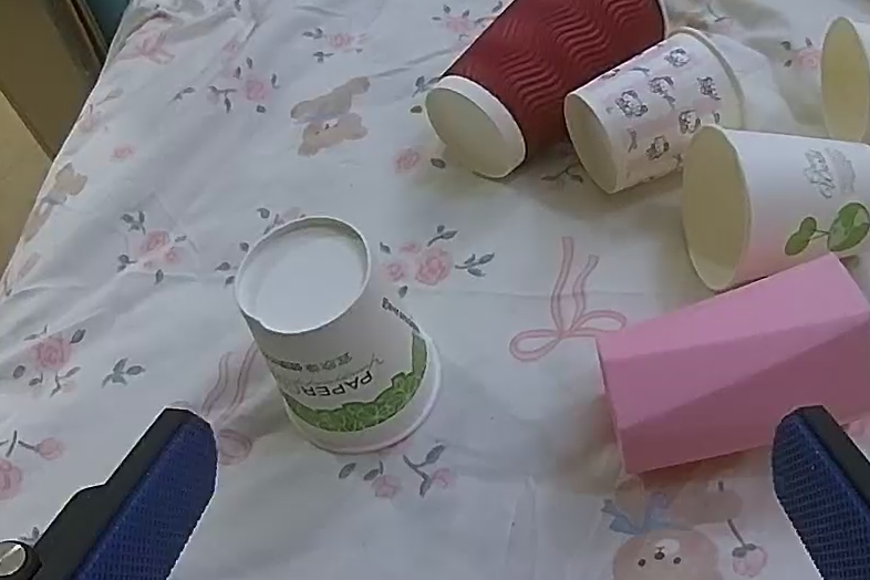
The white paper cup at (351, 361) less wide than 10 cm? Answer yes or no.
Yes
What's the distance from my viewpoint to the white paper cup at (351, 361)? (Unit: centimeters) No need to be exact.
It's about 23 cm away.
